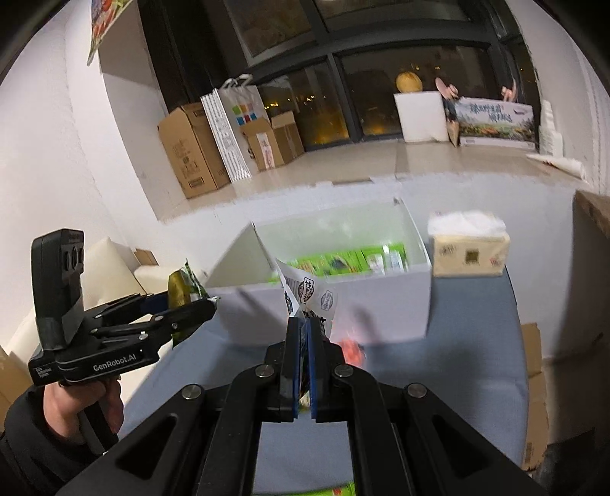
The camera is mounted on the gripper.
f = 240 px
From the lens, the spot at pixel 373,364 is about 261 millimeters away.
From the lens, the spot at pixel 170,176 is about 883 millimeters away.
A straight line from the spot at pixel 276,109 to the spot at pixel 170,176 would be 578 millimeters long.
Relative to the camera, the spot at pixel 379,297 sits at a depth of 235 millimeters.
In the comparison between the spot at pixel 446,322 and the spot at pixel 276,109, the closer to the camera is the spot at pixel 446,322.
